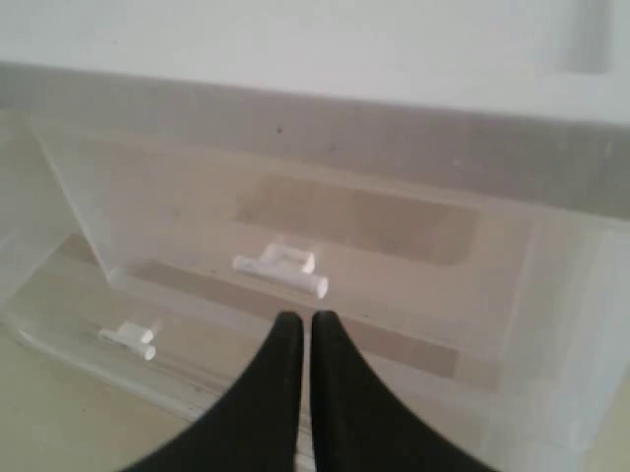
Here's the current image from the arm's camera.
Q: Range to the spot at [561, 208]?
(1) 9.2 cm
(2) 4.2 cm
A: (1) 9.2 cm
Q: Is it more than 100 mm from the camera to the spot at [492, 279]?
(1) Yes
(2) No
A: (1) Yes
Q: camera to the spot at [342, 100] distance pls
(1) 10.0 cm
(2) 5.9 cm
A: (1) 10.0 cm
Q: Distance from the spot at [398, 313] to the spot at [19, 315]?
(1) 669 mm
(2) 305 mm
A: (2) 305 mm
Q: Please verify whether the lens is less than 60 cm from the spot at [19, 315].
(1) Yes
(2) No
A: (1) Yes
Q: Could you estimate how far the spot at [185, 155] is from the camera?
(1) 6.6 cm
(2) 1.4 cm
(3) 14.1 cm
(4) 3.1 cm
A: (3) 14.1 cm
